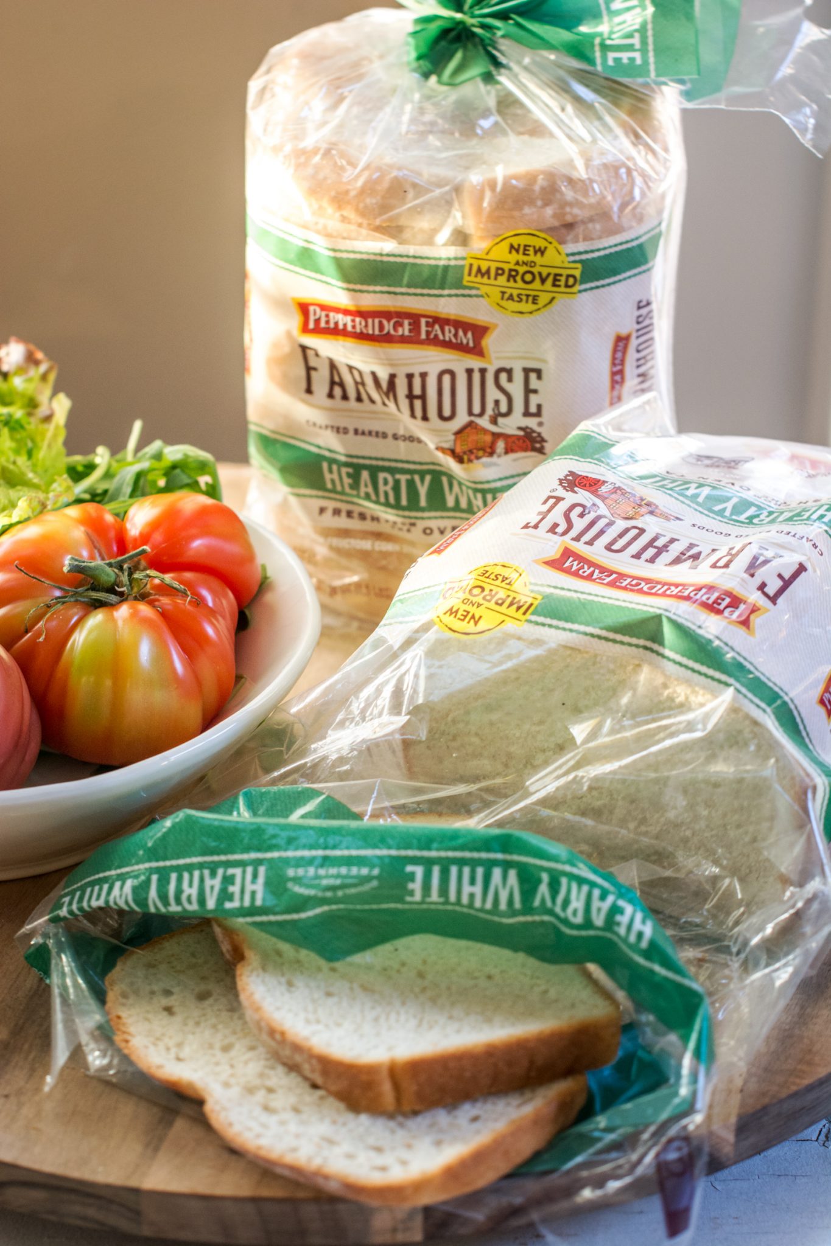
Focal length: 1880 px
depth to the new and improved taste badge @ [522, 273] (inches): 26.0
more distant of the loaf of bread @ [582, 764] / the bread slice @ [302, 1114]: loaf of bread
the bread bag @ [339, 940] distance from lens (inches): 19.6
pixel [375, 56] distance from viewpoint (inches): 28.6
pixel [47, 678] distance from viewpoint (inches): 22.5
pixel [454, 656] distance from viewpoint (inches): 22.5
the new and improved taste badge @ [522, 273] to the loaf of bread @ [582, 764] straight line (inches): 7.7
pixel [223, 558] depth estimate (inches): 24.8
